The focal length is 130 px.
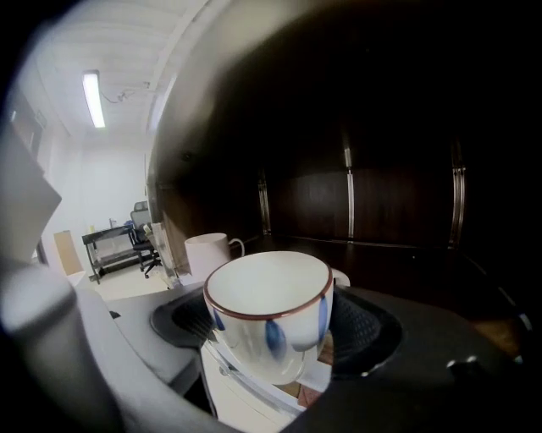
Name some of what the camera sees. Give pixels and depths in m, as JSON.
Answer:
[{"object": "plain white mug", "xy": [206, 252], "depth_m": 0.194}]

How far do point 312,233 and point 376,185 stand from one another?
26.9cm

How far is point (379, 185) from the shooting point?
0.991 ft

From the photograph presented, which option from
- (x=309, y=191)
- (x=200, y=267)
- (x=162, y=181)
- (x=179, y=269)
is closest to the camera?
(x=200, y=267)

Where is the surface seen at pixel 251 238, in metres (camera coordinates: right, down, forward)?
(-0.088, 0.092, 0.532)

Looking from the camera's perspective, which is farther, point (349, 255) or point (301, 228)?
point (301, 228)

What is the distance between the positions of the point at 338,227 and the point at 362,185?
0.16 metres

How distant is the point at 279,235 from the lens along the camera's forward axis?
547 millimetres

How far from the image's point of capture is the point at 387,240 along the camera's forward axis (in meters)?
0.31

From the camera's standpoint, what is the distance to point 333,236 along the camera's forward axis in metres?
0.42

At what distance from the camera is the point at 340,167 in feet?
1.17

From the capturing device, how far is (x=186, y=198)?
324 millimetres

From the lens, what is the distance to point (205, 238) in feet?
0.82

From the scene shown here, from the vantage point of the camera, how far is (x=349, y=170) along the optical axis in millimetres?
348

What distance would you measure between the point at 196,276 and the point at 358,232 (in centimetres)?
44.5

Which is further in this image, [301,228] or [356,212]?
[301,228]

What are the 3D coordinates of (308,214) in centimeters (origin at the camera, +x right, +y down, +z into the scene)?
(13.2, -1.0, 46.1)

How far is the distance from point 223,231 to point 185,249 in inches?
5.67
